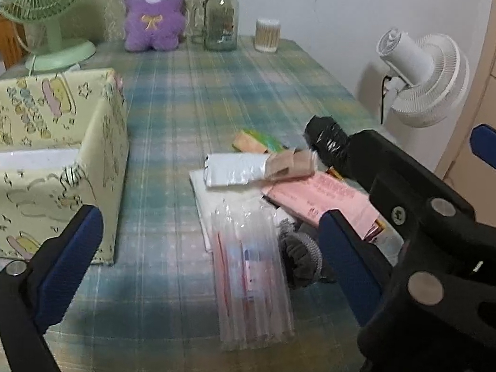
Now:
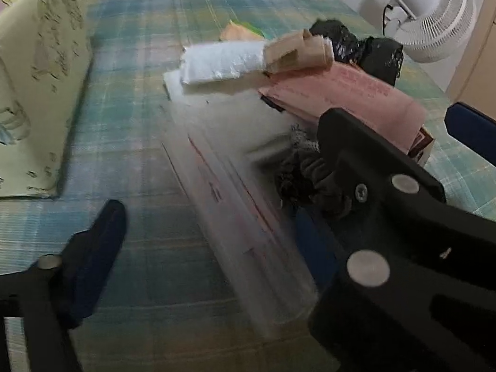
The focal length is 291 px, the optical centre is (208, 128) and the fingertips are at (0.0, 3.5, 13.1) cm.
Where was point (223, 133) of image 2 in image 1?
[235, 224]
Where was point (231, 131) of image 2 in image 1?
[242, 222]
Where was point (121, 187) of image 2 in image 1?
[161, 259]
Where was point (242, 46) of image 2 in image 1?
[250, 158]
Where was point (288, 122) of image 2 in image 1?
[281, 217]
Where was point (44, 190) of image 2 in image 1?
[106, 260]
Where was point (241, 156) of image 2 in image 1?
[247, 239]
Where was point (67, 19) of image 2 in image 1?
[116, 128]
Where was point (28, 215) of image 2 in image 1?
[89, 276]
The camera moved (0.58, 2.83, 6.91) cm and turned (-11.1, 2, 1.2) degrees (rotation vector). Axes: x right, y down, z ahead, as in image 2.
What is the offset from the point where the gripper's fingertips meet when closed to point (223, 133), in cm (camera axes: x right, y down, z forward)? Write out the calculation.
In image 1: (235, 224)
Lens distortion: too large to triangulate
Depth ≈ 16.1 cm
Right of the camera = (x − centre x) × depth / focal length = (223 − 208) × 16.1 / 291 = 0.8 cm
Down from the camera = (y − centre y) × depth / focal length = (133 − 128) × 16.1 / 291 = 0.3 cm
From the fingertips = (right, down, depth) − fingertips = (0.8, 0.3, 16.1) − (0.0, 3.5, 13.1) = (0.8, -3.2, 3.0) cm
Between the fingers? no
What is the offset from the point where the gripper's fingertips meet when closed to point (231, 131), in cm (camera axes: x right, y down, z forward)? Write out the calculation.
In image 1: (242, 222)
Lens distortion: too large to triangulate
Depth ≈ 16.1 cm
Right of the camera = (x − centre x) × depth / focal length = (231 − 208) × 16.1 / 291 = 1.3 cm
Down from the camera = (y − centre y) × depth / focal length = (131 − 128) × 16.1 / 291 = 0.2 cm
From the fingertips = (right, down, depth) − fingertips = (1.3, 0.2, 16.1) − (0.0, 3.5, 13.1) = (1.3, -3.3, 3.0) cm
Between the fingers? no
